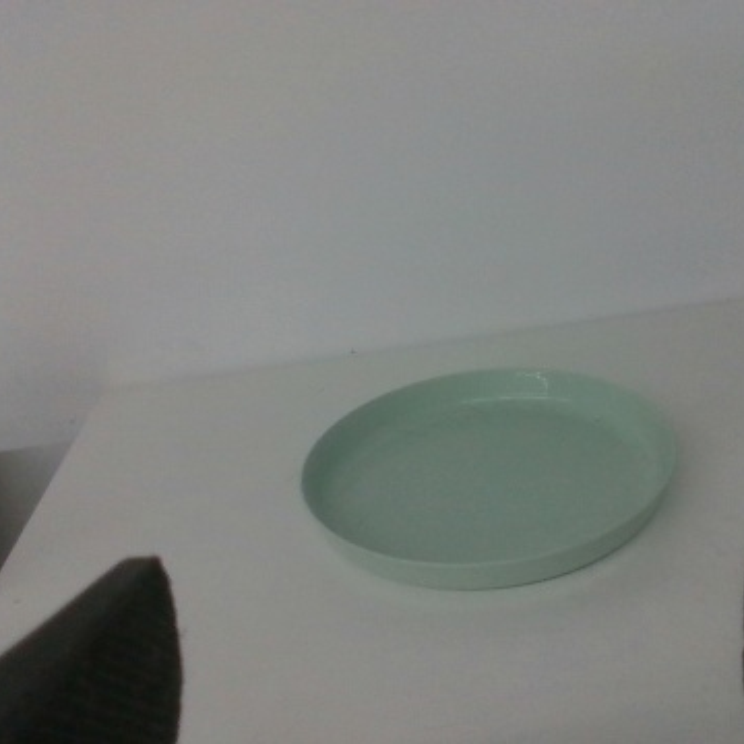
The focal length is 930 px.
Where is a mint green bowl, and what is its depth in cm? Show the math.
Pixel: (488, 476)
Edges: (302, 479), (666, 479)
Size in the image = 666 - 302 = 364 px
True size ≈ 17.6 cm
Depth = focal length * true size / size in the image = 930 * 17.6 / 364 = 45.0 cm
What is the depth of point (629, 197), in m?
0.596
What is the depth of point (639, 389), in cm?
53.5
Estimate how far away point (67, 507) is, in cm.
50.2
